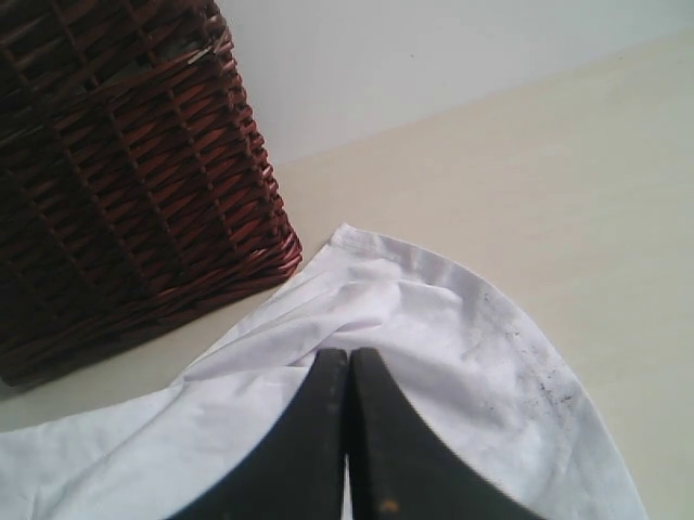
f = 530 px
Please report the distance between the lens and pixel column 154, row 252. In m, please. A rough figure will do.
0.41 m.
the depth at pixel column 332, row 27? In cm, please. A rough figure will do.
58 cm.
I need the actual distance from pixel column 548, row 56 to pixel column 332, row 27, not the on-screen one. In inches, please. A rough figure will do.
10 in.
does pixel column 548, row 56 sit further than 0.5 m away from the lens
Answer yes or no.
Yes.
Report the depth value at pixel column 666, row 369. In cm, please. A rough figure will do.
29 cm.
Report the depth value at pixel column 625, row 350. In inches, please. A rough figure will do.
12 in.
